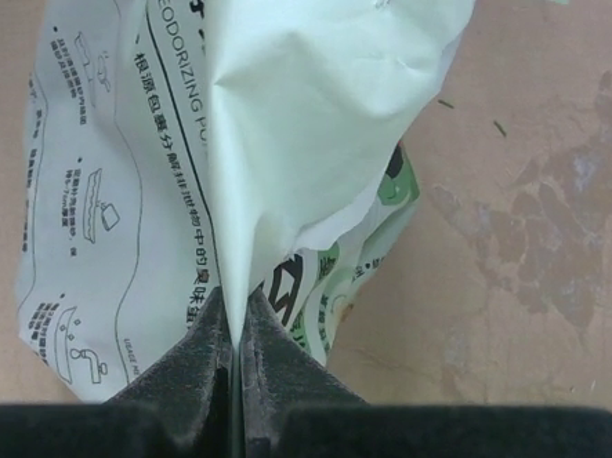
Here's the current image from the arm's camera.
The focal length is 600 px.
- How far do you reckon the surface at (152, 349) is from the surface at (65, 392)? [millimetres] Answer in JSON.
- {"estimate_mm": 140}
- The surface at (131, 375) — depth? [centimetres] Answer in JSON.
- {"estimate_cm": 16.3}
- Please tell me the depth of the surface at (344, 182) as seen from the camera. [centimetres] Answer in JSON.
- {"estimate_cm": 12.5}
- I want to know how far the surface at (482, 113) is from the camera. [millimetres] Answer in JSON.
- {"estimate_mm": 353}
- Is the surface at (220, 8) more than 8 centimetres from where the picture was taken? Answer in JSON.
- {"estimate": true}
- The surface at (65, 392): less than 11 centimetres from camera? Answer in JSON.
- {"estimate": false}
